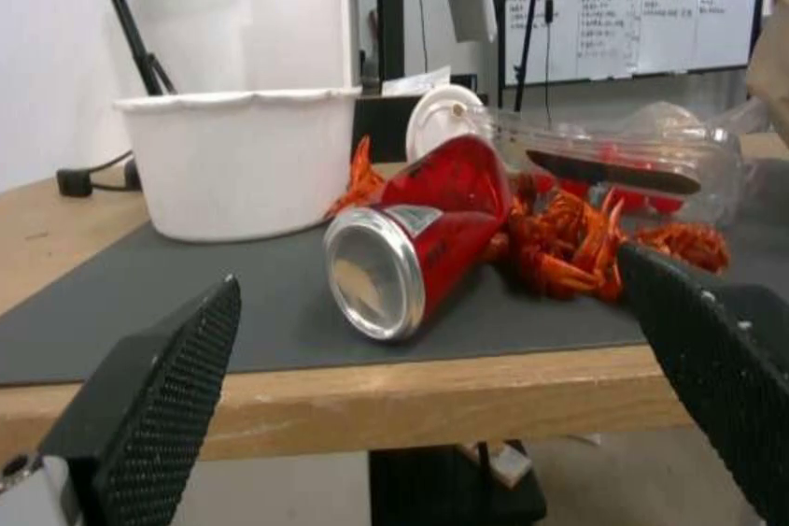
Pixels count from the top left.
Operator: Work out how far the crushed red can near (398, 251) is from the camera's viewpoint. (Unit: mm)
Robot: ~202 millimetres
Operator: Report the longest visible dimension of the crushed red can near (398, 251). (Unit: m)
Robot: ~0.12 metres
